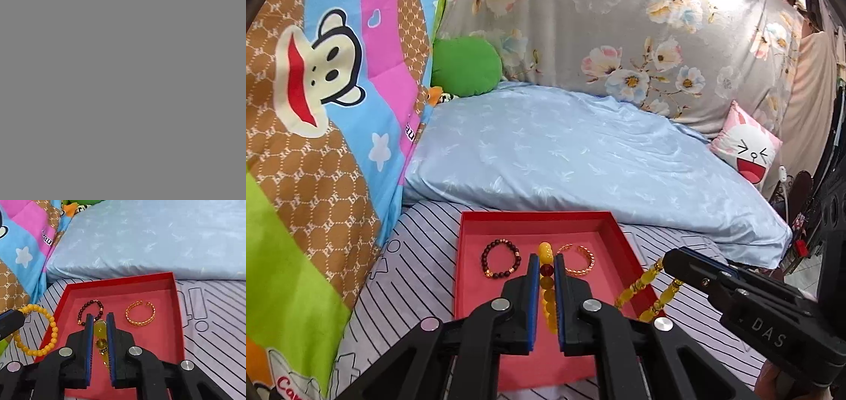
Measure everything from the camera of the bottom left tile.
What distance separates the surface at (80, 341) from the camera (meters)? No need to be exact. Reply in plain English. Relative to the camera, the surface at (80, 341) sits at a depth of 0.09 meters.
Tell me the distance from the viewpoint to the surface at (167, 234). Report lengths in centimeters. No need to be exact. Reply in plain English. Relative to the camera, the surface at (167, 234) sits at a depth of 44 centimeters.
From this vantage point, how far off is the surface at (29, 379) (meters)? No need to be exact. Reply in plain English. The surface at (29, 379) appears at a camera distance of 0.06 meters.
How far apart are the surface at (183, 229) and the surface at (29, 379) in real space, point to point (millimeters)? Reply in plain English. The surface at (183, 229) and the surface at (29, 379) sit about 500 millimeters from each other.
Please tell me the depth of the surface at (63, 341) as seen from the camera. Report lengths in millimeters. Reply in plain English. The estimated depth of the surface at (63, 341) from the camera is 328 millimeters.
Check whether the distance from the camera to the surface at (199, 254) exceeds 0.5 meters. no
